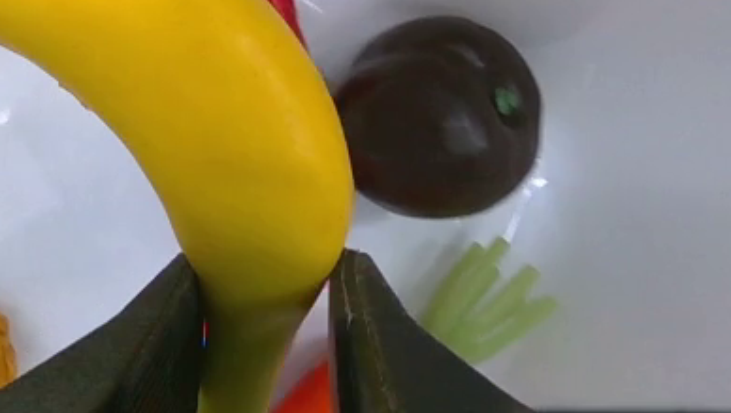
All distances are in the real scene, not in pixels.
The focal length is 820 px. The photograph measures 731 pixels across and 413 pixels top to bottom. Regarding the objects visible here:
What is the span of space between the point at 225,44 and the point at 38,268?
0.168 metres

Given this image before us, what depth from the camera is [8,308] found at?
24.4 cm

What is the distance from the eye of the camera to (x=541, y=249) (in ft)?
1.006

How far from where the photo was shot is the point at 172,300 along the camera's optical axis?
114mm

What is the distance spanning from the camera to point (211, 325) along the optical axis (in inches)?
5.40

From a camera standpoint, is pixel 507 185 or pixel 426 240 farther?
pixel 426 240

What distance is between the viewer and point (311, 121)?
115 mm

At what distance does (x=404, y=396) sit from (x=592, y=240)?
22.4cm

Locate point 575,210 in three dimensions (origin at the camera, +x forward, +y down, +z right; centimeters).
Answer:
(30.2, 0.1, 7.5)

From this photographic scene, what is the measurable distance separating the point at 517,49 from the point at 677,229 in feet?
0.247

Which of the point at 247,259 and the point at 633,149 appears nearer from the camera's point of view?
the point at 247,259

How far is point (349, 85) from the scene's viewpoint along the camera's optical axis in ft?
0.802

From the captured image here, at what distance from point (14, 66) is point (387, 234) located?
0.134m

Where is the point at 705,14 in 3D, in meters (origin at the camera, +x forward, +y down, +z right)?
(0.202, -0.047, 0.082)

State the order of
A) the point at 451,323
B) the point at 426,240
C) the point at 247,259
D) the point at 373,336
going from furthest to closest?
1. the point at 426,240
2. the point at 451,323
3. the point at 247,259
4. the point at 373,336

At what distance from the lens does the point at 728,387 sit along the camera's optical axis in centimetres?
22.9

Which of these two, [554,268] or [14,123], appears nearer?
[14,123]

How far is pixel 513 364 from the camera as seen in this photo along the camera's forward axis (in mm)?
299

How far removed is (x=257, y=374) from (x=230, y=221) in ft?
0.118

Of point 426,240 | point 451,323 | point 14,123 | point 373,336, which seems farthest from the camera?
point 426,240

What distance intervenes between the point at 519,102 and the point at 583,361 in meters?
0.090

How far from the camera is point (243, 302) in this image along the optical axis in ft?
0.431

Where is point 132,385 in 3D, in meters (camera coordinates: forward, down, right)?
(0.084, 0.019, -0.024)
